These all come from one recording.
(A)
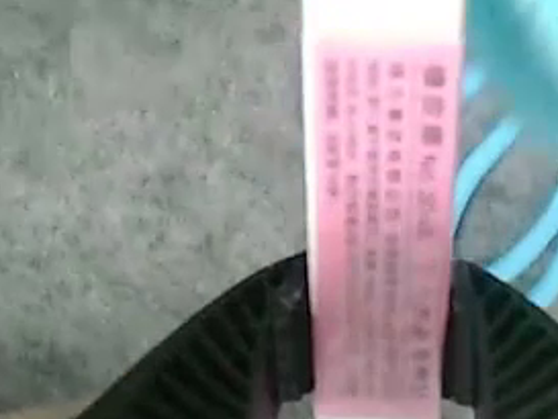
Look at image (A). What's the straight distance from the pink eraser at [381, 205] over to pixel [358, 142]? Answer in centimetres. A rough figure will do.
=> 1
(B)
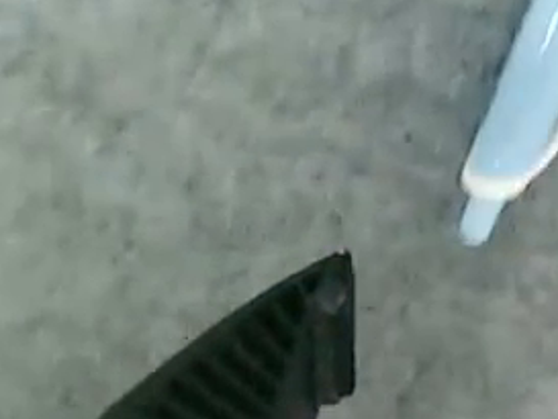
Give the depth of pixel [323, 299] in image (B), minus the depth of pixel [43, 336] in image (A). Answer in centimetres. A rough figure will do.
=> -12
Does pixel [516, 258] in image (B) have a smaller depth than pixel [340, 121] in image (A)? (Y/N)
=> N.
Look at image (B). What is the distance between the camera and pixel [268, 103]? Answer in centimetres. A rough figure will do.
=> 15
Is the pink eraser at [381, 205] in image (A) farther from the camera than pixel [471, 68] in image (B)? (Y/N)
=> N.
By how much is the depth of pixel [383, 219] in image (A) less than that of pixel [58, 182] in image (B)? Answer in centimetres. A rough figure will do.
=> 5
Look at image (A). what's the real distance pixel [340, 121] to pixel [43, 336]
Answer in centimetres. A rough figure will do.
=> 15
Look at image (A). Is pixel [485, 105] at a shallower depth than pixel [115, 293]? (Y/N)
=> Y.
